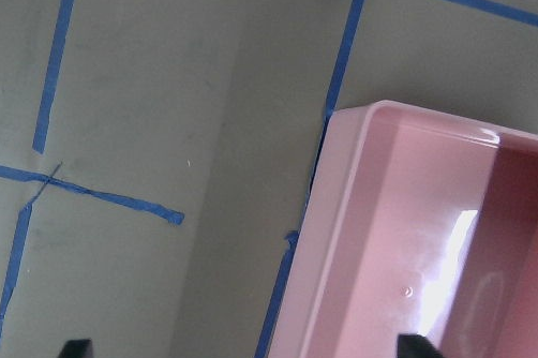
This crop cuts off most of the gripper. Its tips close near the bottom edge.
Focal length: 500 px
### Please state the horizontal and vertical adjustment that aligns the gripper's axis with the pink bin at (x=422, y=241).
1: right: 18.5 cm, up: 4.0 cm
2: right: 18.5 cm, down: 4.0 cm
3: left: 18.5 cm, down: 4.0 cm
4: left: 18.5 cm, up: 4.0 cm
2

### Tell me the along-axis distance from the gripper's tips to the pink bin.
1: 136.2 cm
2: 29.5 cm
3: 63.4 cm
2

